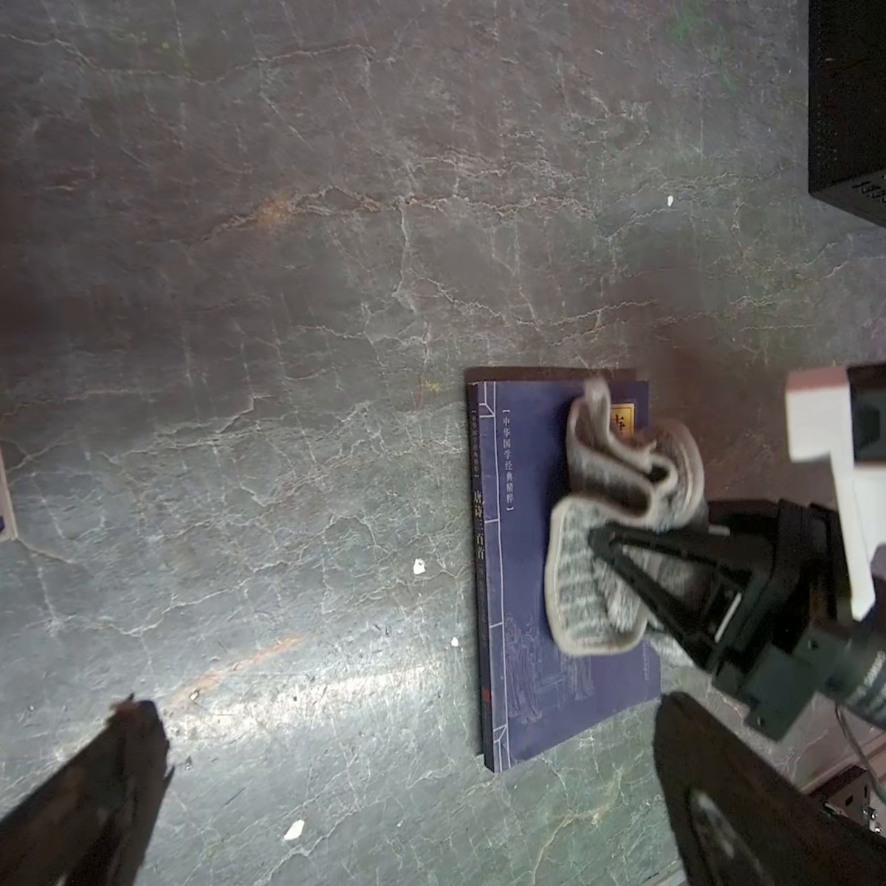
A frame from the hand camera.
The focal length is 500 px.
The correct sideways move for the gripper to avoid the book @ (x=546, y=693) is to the left.
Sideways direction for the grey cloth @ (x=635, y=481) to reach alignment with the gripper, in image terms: left.
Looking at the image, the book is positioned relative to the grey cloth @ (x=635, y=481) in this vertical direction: down.
